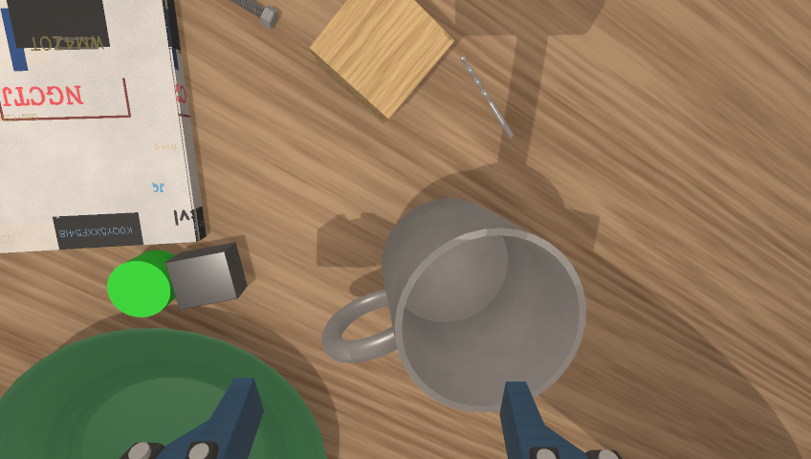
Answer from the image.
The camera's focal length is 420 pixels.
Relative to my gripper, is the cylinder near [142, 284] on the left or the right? left
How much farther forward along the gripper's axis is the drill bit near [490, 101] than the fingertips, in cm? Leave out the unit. 16.6
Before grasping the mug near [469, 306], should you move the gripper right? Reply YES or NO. YES
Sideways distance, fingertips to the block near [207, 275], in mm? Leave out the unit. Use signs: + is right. -102
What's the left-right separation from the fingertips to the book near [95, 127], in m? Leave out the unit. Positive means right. -0.153
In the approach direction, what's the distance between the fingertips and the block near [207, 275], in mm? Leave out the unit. 95
